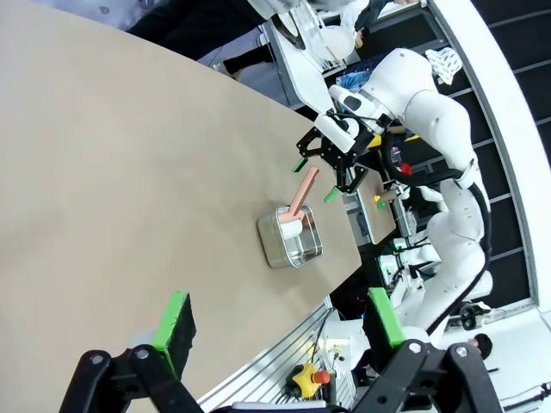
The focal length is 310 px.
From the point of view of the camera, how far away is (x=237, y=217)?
0.58 metres

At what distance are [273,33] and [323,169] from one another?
0.67 m

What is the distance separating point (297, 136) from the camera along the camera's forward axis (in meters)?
0.99

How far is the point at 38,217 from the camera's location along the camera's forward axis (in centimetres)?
26.2

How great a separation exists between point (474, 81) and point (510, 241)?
2334 mm

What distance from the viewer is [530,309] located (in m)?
3.33

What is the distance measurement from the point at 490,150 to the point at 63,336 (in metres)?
4.77

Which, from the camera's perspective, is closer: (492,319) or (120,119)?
(120,119)

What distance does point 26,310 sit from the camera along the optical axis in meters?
0.22

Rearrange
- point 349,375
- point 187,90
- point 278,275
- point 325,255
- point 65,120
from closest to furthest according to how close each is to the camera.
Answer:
point 65,120 < point 187,90 < point 278,275 < point 325,255 < point 349,375

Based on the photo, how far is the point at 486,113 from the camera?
349.9cm

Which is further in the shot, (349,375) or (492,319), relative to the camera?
(492,319)

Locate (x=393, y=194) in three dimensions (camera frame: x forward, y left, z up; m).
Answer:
(2.629, -1.045, 0.143)

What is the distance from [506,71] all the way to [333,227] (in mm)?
4283

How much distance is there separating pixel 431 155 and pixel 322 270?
4.05 metres

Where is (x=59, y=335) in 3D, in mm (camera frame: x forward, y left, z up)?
(245, 216, -125)

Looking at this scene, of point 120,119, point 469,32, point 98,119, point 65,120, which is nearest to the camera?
point 65,120

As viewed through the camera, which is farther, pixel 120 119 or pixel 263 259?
pixel 263 259

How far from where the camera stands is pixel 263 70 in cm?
235.5

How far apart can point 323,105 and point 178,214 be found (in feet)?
4.14

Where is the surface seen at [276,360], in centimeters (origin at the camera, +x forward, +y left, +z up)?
(77.3, -0.6, -39.9)

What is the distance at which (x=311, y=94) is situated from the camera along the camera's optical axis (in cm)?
137.6

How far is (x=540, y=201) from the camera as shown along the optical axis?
3.18 metres
